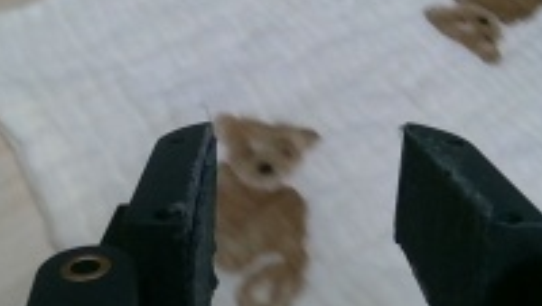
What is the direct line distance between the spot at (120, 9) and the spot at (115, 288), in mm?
209
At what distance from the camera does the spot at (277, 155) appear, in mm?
218
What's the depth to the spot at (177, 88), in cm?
23.3
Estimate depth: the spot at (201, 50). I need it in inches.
9.6
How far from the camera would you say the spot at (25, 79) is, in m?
0.228
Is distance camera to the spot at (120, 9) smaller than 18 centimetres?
No
